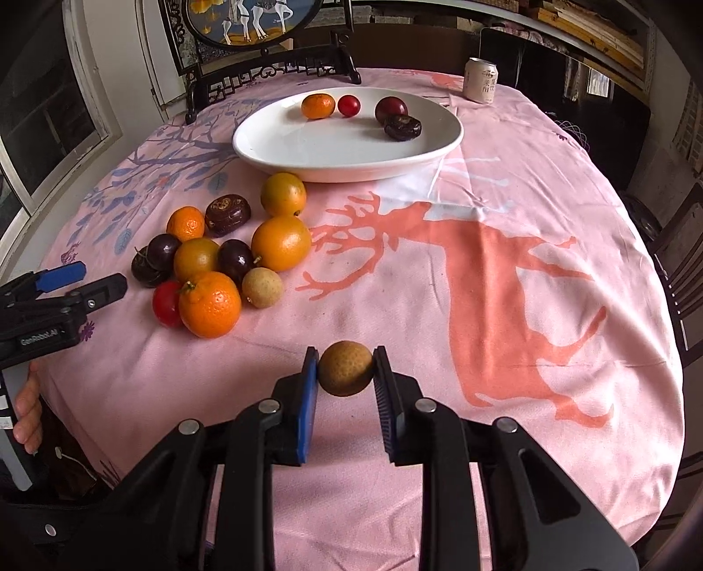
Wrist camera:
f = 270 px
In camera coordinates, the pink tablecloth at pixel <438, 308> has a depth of 158 mm.
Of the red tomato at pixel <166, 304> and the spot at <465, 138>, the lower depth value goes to the red tomato at pixel <166, 304>.
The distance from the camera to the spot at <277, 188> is 191 mm.
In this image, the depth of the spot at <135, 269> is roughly 169 mm.
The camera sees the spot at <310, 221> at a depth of 208 mm.
